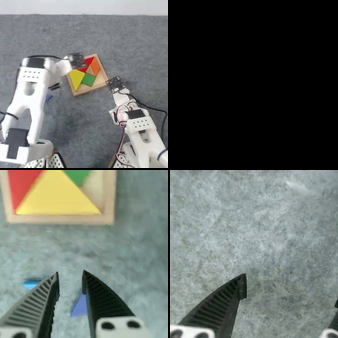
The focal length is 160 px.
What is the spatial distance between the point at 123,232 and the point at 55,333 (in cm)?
17.9

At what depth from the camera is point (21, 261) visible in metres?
0.211

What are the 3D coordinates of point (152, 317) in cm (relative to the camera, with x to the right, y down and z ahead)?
(8.7, 8.0, 20.6)

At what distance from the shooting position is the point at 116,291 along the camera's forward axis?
20.3cm

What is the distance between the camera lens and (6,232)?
0.659ft

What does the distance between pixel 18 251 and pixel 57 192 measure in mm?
94

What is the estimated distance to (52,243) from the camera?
0.196 meters

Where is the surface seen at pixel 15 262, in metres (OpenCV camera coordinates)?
(-0.094, 0.012, 0.213)

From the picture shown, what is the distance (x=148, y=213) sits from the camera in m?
0.169

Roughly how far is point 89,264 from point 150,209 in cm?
9.1

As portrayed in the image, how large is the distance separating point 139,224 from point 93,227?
5.0 cm

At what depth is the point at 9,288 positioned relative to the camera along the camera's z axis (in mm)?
228

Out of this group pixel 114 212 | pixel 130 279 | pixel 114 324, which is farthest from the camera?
pixel 130 279

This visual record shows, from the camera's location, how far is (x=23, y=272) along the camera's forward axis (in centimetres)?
21.6

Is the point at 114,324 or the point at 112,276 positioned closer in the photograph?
the point at 114,324

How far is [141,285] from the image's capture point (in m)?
0.195

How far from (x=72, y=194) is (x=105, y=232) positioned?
0.055m

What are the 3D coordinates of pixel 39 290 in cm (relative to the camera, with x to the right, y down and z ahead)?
(-2.9, 2.4, 10.0)

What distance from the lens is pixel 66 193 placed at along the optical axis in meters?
0.166

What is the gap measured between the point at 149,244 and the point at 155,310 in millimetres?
87

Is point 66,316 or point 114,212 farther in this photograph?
point 66,316

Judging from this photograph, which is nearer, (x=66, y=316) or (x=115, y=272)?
(x=115, y=272)

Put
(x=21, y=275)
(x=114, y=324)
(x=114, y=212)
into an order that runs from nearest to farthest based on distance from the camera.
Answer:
(x=114, y=324)
(x=114, y=212)
(x=21, y=275)
